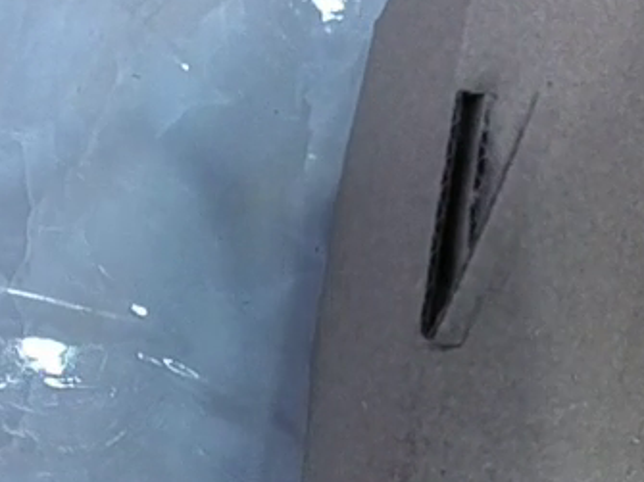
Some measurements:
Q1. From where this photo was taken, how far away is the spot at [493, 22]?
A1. 8.1 centimeters or so.

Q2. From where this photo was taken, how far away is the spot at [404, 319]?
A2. 8.0 centimeters or so.

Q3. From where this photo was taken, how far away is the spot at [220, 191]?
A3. 13.5 centimeters or so.

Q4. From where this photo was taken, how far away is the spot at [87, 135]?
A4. 13.2 centimeters or so.

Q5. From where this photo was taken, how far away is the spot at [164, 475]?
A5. 12.7 centimeters or so.

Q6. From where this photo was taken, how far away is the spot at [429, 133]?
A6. 8.5 centimeters or so.

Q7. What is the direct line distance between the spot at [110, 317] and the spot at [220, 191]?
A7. Roughly 3.3 centimeters.

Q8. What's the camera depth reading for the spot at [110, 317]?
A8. I'd estimate 12.9 centimeters.

